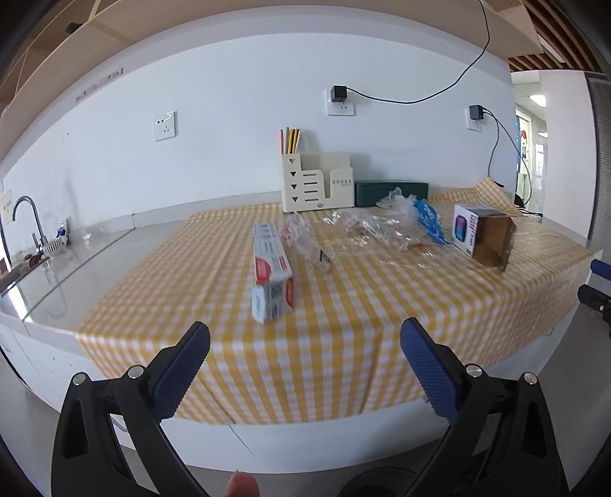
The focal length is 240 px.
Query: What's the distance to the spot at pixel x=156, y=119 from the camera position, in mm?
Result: approximately 585 mm
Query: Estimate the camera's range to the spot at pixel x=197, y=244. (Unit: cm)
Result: approximately 45.3 cm
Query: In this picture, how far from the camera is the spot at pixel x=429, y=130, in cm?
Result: approximately 67.5 cm
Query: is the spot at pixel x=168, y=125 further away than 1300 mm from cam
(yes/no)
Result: no
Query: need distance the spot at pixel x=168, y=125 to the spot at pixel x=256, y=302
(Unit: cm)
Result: approximately 72.3 cm
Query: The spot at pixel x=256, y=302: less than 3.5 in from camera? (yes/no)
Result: no
